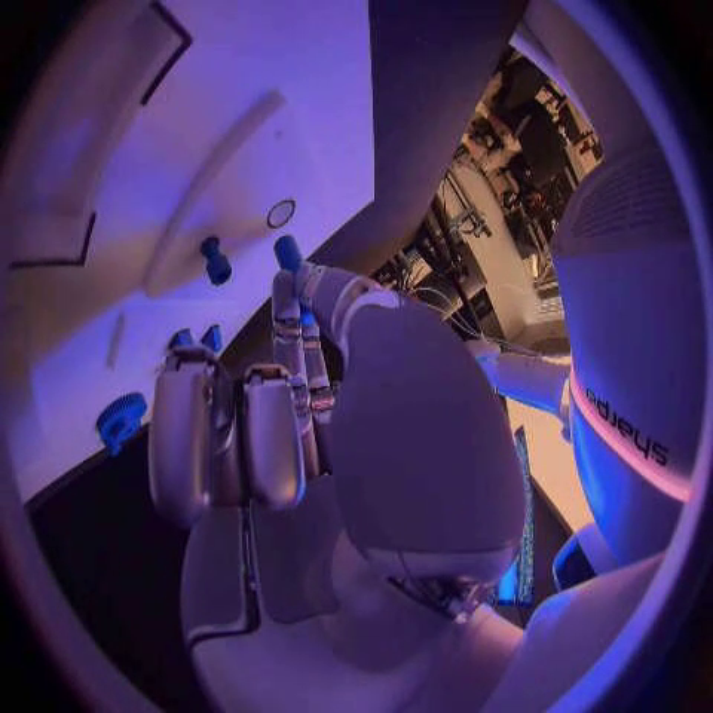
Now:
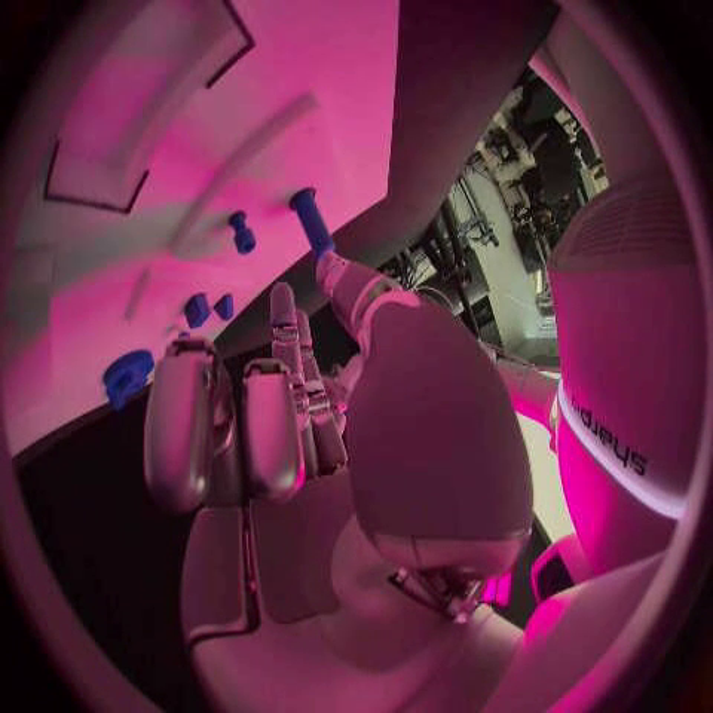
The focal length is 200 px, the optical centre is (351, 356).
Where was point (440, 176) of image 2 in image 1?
[427, 173]
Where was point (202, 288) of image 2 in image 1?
[184, 324]
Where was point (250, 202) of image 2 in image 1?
[222, 225]
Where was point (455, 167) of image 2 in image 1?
[442, 162]
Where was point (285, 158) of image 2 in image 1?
[254, 171]
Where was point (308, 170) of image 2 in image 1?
[282, 179]
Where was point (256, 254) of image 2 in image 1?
[234, 282]
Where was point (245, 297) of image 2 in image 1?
[233, 326]
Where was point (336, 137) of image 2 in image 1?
[310, 140]
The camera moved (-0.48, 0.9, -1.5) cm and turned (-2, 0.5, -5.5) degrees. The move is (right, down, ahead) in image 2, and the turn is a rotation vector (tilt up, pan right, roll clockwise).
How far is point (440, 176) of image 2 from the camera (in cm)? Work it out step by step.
Same point in image 1: (427, 173)
Lens distortion: too large to triangulate
Estimated depth ≈ 23.6 cm
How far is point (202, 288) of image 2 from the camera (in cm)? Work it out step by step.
Same point in image 1: (184, 324)
Lens distortion: too large to triangulate
Estimated depth ≈ 14.2 cm
